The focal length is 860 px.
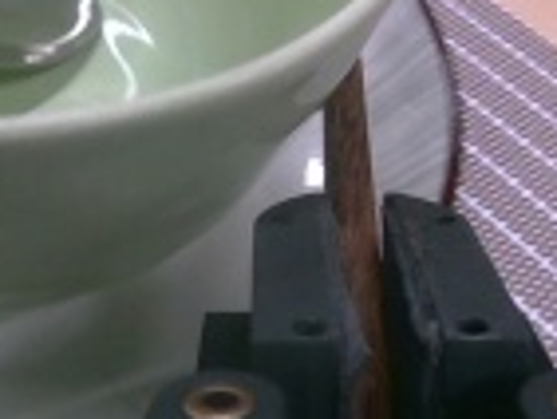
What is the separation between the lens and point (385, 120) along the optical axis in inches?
6.26

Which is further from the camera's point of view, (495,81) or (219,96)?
(495,81)

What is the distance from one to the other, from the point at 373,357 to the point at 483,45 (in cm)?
14.7

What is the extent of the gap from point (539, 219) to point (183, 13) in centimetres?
8.5

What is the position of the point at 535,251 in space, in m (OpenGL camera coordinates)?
(0.052, -0.008, -0.175)

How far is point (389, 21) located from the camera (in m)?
0.17

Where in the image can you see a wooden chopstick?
[365,334]

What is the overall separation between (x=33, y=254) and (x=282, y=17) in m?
0.07

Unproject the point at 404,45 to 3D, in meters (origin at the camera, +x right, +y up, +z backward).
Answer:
(0.024, 0.031, -0.164)

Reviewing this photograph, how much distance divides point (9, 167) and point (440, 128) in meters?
0.08

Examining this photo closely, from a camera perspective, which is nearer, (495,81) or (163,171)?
(163,171)

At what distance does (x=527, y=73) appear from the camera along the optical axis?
213 millimetres

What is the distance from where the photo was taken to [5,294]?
0.364 feet

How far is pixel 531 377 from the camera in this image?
0.07 meters

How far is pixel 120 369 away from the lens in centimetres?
13.8

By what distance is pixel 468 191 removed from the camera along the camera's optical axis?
0.596 ft

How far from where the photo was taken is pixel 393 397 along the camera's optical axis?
0.274ft
